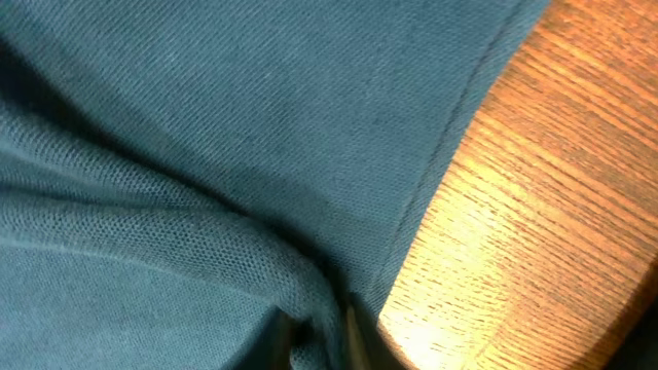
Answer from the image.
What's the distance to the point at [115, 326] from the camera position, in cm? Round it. Depth: 11 centimeters.
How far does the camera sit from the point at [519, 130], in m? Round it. Somewhere near 0.10 meters.
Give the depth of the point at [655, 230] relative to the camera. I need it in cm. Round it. I'd estimate 11 centimeters.
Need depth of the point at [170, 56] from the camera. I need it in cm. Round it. It's 9 centimeters away.
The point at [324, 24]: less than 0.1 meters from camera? yes
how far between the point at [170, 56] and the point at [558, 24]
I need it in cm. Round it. About 10 centimeters apart.
